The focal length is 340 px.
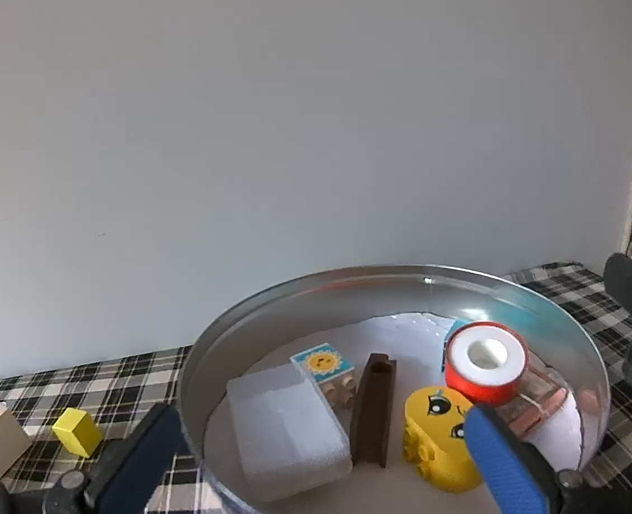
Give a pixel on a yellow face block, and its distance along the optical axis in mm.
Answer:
(437, 447), 143 mm

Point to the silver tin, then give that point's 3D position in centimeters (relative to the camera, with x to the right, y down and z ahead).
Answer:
[242, 318], at (-5.7, 4.7, 25.9)

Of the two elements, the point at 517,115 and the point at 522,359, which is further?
the point at 517,115

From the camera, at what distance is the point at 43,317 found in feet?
0.989

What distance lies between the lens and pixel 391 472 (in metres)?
0.160

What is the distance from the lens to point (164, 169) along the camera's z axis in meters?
0.297

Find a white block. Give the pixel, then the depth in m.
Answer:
(287, 441), 0.145 m

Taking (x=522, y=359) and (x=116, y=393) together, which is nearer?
(x=522, y=359)

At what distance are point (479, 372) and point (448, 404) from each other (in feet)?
0.090

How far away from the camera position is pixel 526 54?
32.2cm

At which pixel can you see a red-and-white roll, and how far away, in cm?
(485, 369), 17.9 cm

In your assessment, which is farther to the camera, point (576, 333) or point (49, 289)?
point (49, 289)

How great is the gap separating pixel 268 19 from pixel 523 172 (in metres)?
0.344

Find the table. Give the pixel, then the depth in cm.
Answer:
(119, 374), 29.4 cm

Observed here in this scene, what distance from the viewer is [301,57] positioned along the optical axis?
291 millimetres

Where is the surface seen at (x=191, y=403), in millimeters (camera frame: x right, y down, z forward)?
(-73, 82, 175)

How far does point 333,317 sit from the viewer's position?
12.49 inches

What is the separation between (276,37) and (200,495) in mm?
377

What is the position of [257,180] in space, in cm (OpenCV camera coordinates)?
(-5.6, -7.4, 31.9)

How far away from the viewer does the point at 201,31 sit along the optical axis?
10.41 inches

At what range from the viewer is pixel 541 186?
384 millimetres

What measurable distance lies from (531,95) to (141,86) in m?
0.446
